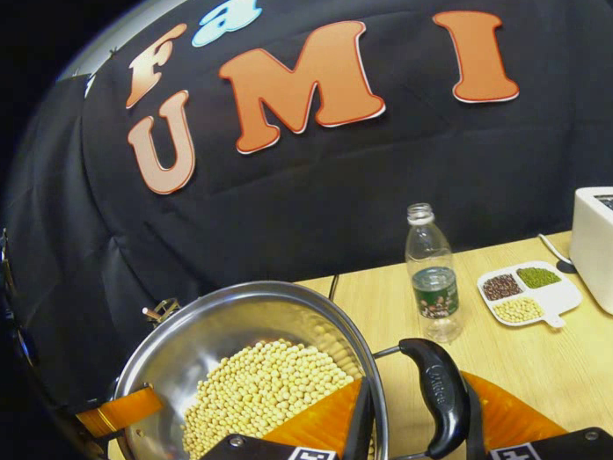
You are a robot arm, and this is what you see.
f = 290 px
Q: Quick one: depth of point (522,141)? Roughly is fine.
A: 49 centimeters.
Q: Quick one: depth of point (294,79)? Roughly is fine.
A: 57 centimeters.
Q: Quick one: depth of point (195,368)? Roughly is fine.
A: 23 centimeters.
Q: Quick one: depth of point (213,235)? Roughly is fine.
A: 81 centimeters.
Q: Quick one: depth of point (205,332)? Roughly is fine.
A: 24 centimeters.
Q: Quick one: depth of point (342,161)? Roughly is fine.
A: 63 centimeters.
